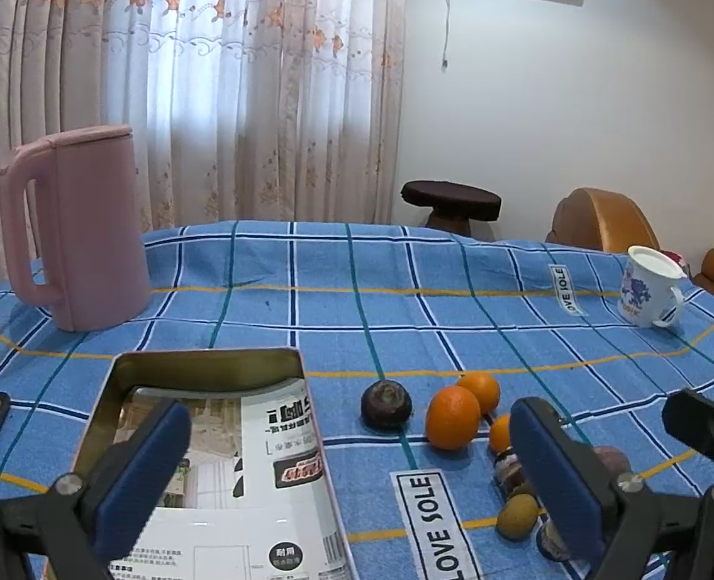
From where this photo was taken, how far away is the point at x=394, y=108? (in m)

~2.324 m.

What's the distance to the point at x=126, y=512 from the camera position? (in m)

~0.063 m.

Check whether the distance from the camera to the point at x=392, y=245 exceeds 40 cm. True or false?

True.

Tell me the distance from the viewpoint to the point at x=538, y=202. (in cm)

~237.1 cm.

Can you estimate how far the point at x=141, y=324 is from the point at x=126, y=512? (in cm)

~35.8 cm.

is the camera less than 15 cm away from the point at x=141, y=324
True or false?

False.

